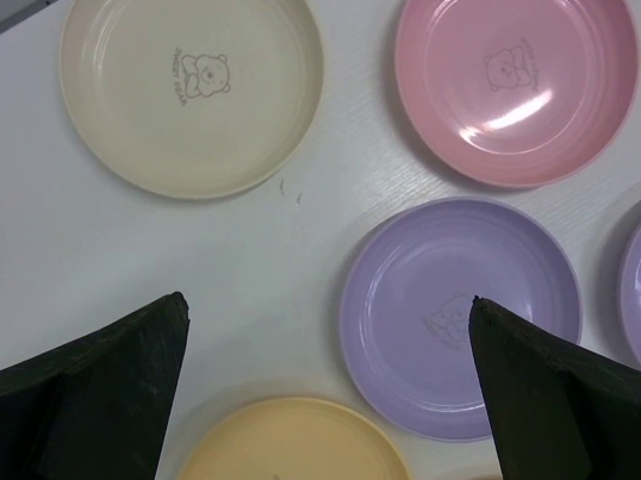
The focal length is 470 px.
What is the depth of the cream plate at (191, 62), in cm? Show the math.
True size ≈ 20.0 cm
Edges: (61, 81), (322, 81)
Size in the image = 322 - 61 = 261 px
Depth = focal length × true size / size in the image = 470 × 20.0 / 261 = 36.0 cm
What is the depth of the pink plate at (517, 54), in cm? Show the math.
True size ≈ 19.9 cm
Edges: (397, 75), (636, 75)
Size in the image = 636 - 397 = 239 px
Depth = focal length × true size / size in the image = 470 × 19.9 / 239 = 39.1 cm
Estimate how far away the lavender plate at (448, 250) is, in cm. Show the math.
True size ≈ 19.9 cm
Edges: (368, 402), (536, 223)
Size in the image = √((536 - 368)² + (402 - 223)²) = 245 px
Depth = focal length × true size / size in the image = 470 × 19.9 / 245 = 38.2 cm
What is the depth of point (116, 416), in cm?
10.0
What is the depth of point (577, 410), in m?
0.080
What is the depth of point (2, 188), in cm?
36.6
